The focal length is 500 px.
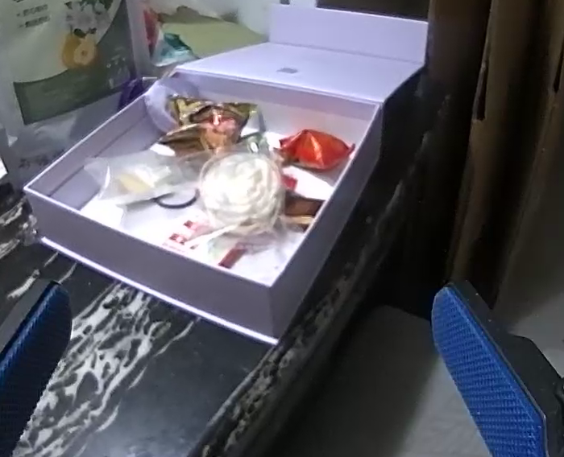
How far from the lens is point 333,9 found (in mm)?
601

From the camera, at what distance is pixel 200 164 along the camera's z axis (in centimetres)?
39.3

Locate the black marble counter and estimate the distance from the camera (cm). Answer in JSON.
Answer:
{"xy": [102, 368], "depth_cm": 30.5}

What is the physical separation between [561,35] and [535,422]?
2.323 feet

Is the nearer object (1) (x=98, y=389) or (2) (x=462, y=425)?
(1) (x=98, y=389)

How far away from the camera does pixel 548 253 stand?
50.03 inches

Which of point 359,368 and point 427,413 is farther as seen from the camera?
point 359,368

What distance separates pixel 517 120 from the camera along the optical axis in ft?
2.549

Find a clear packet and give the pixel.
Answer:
[134, 181]

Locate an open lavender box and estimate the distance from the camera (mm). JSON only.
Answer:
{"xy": [175, 287], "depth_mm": 329}

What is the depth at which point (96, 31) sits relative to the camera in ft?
1.339

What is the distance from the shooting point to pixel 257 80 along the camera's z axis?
456 millimetres

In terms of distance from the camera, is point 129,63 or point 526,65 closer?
point 129,63

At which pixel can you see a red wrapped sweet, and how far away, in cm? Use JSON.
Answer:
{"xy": [316, 149], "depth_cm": 41.6}

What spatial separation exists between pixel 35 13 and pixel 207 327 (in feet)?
0.974

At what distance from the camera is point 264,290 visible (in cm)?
28.1

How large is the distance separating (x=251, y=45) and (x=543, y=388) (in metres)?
0.626

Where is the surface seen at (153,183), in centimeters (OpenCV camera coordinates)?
(-10.3, -3.5, 39.0)

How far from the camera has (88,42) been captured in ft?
1.331

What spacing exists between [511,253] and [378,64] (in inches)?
19.81

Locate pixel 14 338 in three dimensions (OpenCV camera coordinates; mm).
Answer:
(-55, 25, 92)

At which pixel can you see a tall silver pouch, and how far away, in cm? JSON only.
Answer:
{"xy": [54, 4], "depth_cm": 36.6}

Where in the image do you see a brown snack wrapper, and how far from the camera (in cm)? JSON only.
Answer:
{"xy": [211, 113], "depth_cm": 42.4}
